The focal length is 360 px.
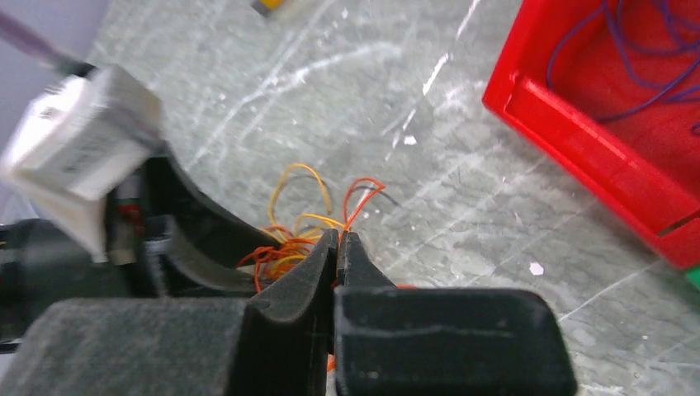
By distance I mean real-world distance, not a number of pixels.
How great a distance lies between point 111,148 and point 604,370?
242 mm

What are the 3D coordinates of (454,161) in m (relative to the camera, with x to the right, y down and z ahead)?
(0.063, -0.022, 0.230)

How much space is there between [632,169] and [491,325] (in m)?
0.158

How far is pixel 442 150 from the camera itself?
0.772ft

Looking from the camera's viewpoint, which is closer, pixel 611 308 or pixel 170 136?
pixel 611 308

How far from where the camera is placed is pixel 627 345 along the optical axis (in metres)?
0.174

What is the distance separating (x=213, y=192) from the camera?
334mm

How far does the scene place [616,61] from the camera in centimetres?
19.3

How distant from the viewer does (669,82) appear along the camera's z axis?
0.594 feet

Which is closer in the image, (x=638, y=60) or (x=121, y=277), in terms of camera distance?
(x=121, y=277)

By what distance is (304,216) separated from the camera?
0.918 ft

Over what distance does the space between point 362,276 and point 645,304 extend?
165mm

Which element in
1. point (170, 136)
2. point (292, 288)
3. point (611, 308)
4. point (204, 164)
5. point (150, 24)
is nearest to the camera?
point (292, 288)

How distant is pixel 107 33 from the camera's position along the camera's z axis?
48.8 centimetres

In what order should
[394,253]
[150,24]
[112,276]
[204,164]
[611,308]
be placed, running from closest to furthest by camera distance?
[112,276], [611,308], [394,253], [204,164], [150,24]

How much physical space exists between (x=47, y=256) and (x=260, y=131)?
18.6cm

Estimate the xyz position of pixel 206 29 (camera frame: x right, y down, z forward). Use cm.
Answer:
(-16.0, -17.8, 38.0)

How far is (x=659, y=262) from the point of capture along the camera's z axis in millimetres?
174

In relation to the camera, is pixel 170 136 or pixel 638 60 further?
pixel 170 136

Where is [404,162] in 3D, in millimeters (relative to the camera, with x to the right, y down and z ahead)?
(33, -23, 247)

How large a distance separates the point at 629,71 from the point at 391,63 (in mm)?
145

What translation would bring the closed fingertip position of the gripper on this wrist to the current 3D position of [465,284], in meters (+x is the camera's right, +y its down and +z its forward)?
(0.071, 0.034, 0.066)

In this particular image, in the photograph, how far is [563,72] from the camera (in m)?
0.201

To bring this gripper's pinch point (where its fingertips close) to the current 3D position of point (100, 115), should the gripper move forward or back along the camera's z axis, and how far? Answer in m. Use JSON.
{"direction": "back", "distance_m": 0.029}

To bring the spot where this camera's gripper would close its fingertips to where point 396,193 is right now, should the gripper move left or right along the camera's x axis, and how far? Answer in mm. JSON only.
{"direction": "right", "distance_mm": 33}

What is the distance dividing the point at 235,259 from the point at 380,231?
0.350 feet

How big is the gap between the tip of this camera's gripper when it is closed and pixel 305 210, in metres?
0.136
